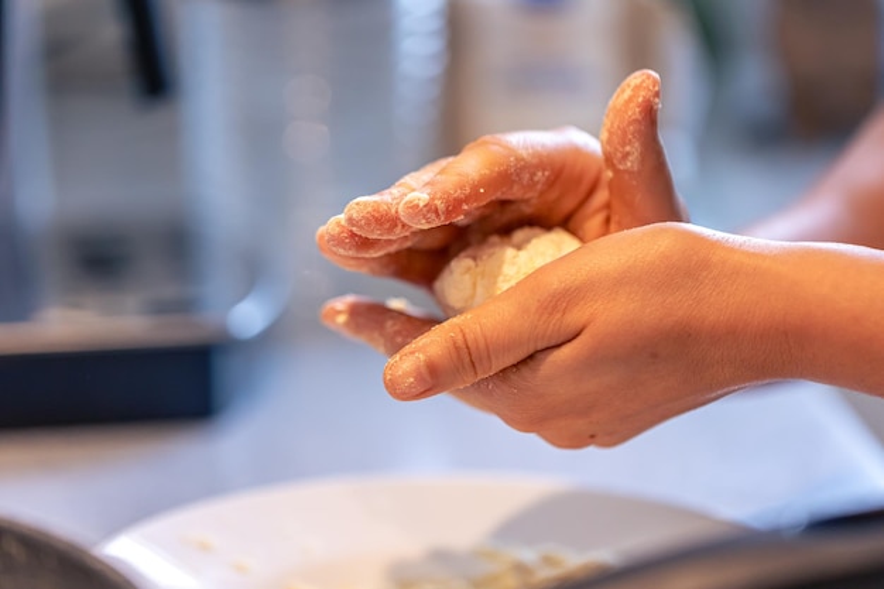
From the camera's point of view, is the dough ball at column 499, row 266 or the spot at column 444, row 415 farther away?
the spot at column 444, row 415

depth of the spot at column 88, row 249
796 millimetres

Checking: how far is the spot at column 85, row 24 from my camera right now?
761 millimetres

